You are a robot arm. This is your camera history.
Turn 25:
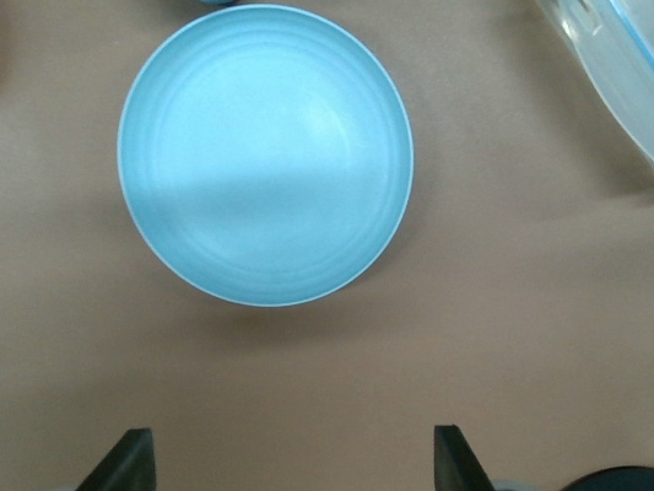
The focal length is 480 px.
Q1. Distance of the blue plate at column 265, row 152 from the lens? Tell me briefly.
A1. Maybe 0.341 metres.

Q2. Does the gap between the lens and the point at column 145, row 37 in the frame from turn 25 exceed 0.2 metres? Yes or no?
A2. yes

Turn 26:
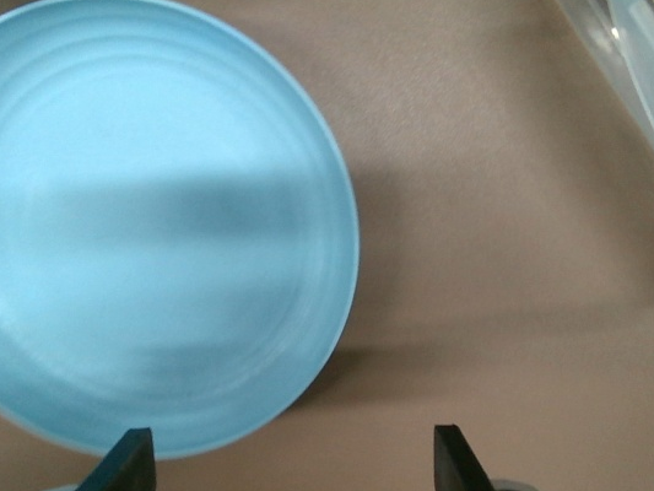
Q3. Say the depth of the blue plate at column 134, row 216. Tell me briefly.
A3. Roughly 0.222 metres.

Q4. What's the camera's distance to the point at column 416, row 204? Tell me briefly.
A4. Depth: 0.220 metres.

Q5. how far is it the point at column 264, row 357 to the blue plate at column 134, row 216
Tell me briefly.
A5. Somewhere around 0.091 metres.

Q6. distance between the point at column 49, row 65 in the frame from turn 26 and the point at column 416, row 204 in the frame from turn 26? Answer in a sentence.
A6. It's about 0.173 metres.

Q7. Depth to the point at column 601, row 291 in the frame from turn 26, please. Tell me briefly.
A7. 0.226 metres from the camera.

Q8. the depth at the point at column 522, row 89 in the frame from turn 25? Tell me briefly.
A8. Roughly 0.330 metres.

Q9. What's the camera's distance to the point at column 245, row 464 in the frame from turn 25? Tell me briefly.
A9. Around 0.394 metres.

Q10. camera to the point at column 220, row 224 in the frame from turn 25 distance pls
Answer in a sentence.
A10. It's roughly 0.352 metres from the lens.

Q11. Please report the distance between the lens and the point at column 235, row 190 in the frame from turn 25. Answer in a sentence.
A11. It's 0.347 metres away.

